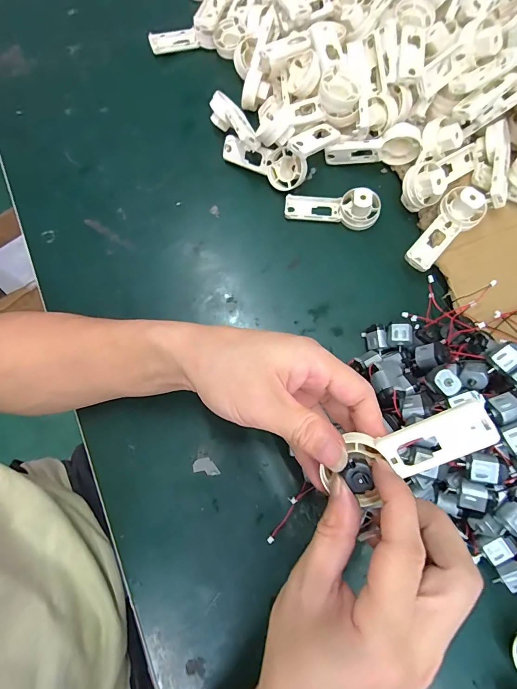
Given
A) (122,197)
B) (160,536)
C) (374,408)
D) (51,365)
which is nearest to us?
(374,408)

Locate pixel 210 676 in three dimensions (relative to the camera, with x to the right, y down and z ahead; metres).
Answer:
(-0.036, 0.245, 0.273)

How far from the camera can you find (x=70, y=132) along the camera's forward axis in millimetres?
426

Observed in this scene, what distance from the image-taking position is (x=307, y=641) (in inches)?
6.73

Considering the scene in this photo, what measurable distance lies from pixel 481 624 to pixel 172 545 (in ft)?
0.80

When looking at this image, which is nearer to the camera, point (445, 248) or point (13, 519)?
point (13, 519)

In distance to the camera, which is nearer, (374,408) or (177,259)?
(374,408)

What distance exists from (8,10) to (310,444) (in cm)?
66.4

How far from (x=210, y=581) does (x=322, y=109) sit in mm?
441

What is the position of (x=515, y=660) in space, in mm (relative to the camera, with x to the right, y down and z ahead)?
(181, 223, 261)

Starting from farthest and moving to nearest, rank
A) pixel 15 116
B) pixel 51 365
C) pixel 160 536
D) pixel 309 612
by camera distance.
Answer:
pixel 15 116, pixel 160 536, pixel 51 365, pixel 309 612

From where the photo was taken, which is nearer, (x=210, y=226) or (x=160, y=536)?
(x=160, y=536)

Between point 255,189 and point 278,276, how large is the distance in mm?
103

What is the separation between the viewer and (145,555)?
0.30 metres

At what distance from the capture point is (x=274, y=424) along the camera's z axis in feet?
0.68

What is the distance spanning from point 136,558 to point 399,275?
341mm

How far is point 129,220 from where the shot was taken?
0.39 metres

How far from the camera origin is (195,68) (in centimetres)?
45.0

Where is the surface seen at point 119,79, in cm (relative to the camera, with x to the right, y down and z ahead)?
(-16.6, -31.6, 44.2)

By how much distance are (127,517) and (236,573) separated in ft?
0.33

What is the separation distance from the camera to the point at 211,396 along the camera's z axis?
8.43 inches

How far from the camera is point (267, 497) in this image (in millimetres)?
308

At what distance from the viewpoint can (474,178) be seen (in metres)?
0.37
